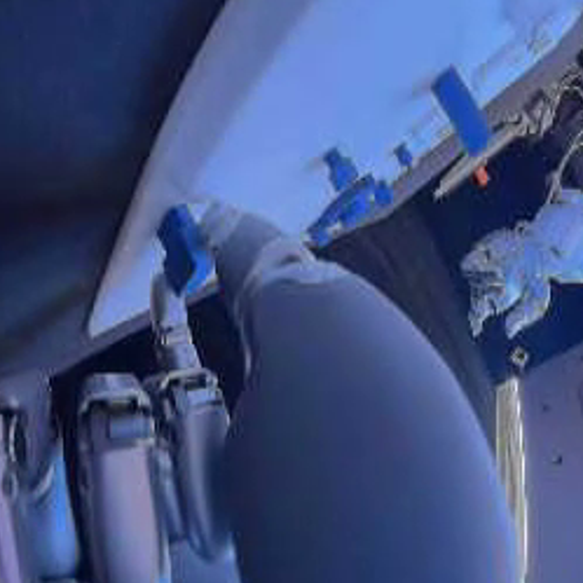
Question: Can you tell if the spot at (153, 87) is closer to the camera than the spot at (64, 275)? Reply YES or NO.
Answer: YES

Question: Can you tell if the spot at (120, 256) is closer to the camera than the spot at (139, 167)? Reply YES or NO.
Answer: NO

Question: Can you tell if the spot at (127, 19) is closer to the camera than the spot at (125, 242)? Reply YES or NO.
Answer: YES

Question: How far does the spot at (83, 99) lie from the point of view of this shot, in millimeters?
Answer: About 61 mm

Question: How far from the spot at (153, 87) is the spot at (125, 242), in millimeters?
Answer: About 54 mm

